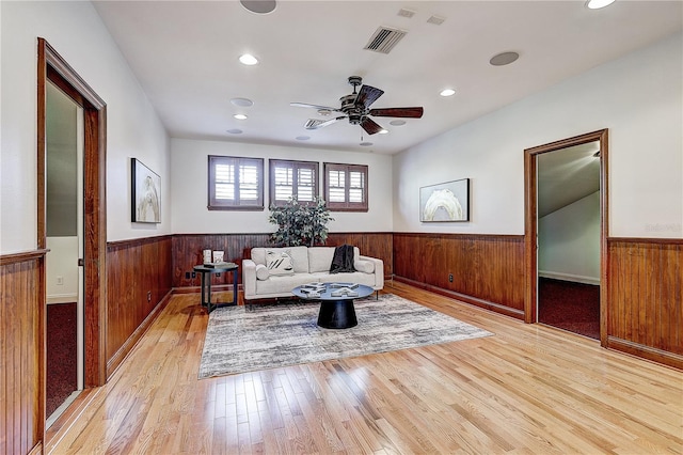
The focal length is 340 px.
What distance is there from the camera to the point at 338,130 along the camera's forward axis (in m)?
5.51

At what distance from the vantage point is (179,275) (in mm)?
6000

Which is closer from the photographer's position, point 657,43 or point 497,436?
point 497,436

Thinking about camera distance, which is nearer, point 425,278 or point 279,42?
point 279,42

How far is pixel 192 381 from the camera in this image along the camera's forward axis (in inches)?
104

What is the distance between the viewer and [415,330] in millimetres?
3871

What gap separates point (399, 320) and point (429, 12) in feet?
10.8

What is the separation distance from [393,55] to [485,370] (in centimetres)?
291

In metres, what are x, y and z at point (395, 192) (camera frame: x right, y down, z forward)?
(1.18, -0.76, 7.35)

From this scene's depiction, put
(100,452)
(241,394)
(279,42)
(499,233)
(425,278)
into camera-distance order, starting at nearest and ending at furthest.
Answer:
(100,452) < (241,394) < (279,42) < (499,233) < (425,278)

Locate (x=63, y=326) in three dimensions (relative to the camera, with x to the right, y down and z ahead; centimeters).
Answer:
(-324, 115, 391)

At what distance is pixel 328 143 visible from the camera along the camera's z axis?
253 inches

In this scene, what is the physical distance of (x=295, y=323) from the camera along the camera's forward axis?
4207 millimetres

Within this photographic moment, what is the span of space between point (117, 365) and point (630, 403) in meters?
3.93

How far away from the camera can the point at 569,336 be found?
12.0ft

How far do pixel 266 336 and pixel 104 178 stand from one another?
217 centimetres

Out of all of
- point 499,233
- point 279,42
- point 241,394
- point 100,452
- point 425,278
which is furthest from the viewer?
point 425,278

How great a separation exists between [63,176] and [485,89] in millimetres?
5329

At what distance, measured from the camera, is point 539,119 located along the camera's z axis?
4.04m

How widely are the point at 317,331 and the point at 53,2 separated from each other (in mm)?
3424

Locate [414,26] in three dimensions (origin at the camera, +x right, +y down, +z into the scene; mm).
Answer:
(579, -1595, 2656)

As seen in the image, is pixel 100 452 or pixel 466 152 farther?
pixel 466 152

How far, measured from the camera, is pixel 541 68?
3.41m
